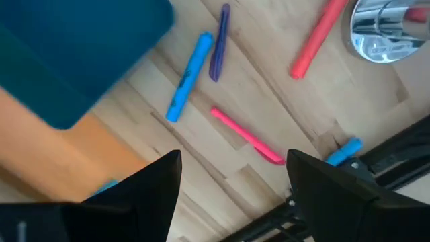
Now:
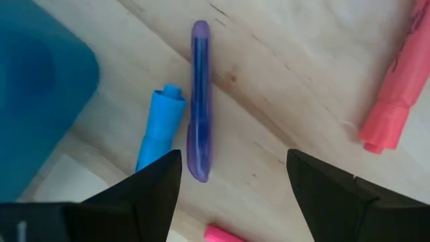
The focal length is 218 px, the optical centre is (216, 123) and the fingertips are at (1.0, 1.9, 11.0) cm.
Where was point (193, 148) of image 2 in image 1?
[213, 63]
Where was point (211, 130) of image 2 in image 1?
[223, 57]
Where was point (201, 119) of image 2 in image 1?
[220, 50]
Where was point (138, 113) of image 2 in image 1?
[189, 43]
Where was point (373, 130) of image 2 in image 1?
[295, 68]
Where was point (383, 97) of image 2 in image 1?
[302, 53]
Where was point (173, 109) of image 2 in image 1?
[208, 43]
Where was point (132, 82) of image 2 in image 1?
[189, 27]
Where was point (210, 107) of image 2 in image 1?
[224, 45]
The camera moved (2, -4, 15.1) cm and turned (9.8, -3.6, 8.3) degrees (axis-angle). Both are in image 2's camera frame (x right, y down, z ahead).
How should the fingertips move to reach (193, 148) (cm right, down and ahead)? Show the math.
Match in image 1: (213, 63)
Lens distortion: small
With the camera's turn undone = (213, 63) rotated by (-9.8, 3.6, -8.3) degrees = (221, 102)
Shift in y = 102 - 148 = -46 px
Pixels from centre = 102 - 123 = -21 px
Depth = (focal length * move down - pixels from centre * move ahead) / shift = (218 * (-4) - (-21) * 15.1) / (-46) = (-872 - (-317.1)) / (-46) = -554.9 / (-46) = 12.1 cm
Right of the camera = (x - centre x) * depth / focal length = (193 - 216) * 12.1 / 218 = -1.3 cm
Down from the camera = (y - centre y) * depth / focal length = (148 - 123) * 12.1 / 218 = 1.4 cm
From the fingertips = (right, down, depth) - fingertips = (-1.3, 1.4, 12.1) - (1.0, 1.9, 11.0) = (-2.3, -0.5, 1.1) cm
Between the fingers? maybe
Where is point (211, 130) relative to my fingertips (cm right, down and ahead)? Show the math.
Match in image 1: (223, 57)
Lens distortion: small
With the camera's turn undone = (223, 57) rotated by (-9.8, 3.6, -8.3) degrees = (230, 95)
Shift in y = 95 - 130 = -35 px
Pixels from centre = 95 - 123 = -28 px
Depth = (focal length * move down - pixels from centre * move ahead) / shift = (218 * (-4) - (-28) * 15.1) / (-35) = (-872 - (-422.8)) / (-35) = -449.2 / (-35) = 12.8 cm
Right of the camera = (x - centre x) * depth / focal length = (211 - 216) * 12.8 / 218 = -0.3 cm
Down from the camera = (y - centre y) * depth / focal length = (130 - 123) * 12.8 / 218 = 0.4 cm
From the fingertips = (right, down, depth) - fingertips = (-0.3, 0.4, 12.8) - (1.0, 1.9, 11.0) = (-1.3, -1.5, 1.8) cm
Between the fingers? no
